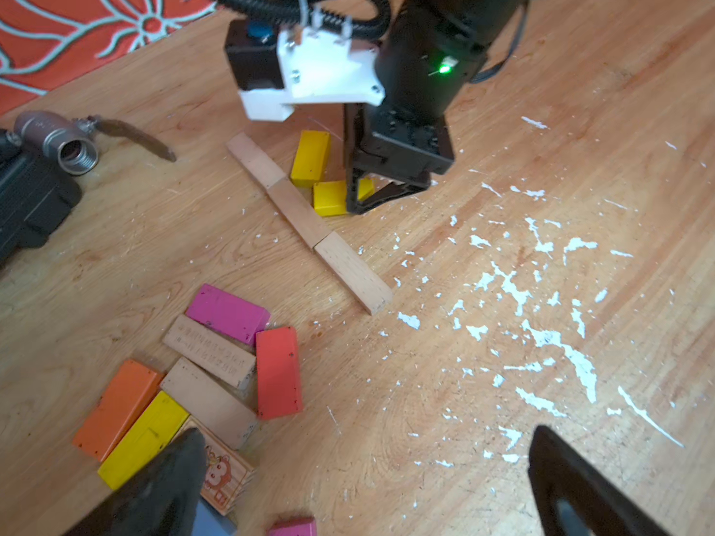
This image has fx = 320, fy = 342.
Q1. camera to the spot at pixel 108,72 distance pls
Give it in centimeters. Format: JSON
A1. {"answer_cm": 41.2}

Q2. Pick the nearer of the spot at pixel 420,421 and the spot at pixel 475,57. Format: JSON
A2. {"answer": "spot at pixel 475,57"}

Q3. What's the distance from my viewpoint to the spot at pixel 138,72 in centimeters? Format: JSON
A3. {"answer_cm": 41.0}

Q4. Kindly provide the distance between the spot at pixel 132,161 and the spot at pixel 420,421. Give it in centimeters. Format: JSON
A4. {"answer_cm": 37.7}

Q5. Which one's nearer, the spot at pixel 581,476 or the spot at pixel 665,364? Format: JSON
A5. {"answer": "spot at pixel 581,476"}

Q6. What's the range from the camera to the spot at pixel 132,161 in centimeters? Format: JSON
A6. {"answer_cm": 35.4}

Q7. What's the straight distance from the spot at pixel 581,476 over to the spot at pixel 475,57 in centimeters? Format: JSON
A7. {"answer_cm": 19.2}

